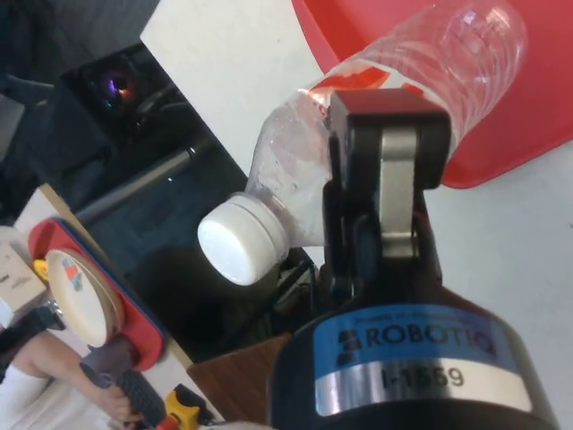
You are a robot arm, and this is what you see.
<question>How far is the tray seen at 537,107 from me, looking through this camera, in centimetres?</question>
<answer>41.3 centimetres</answer>
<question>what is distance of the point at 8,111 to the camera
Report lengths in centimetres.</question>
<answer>194.0 centimetres</answer>
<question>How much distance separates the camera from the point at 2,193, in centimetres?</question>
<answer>252.7 centimetres</answer>
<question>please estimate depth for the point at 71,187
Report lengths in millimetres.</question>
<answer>1561 millimetres</answer>
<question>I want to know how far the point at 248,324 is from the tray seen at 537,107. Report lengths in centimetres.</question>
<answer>97.6 centimetres</answer>
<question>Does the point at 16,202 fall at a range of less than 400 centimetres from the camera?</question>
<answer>yes</answer>
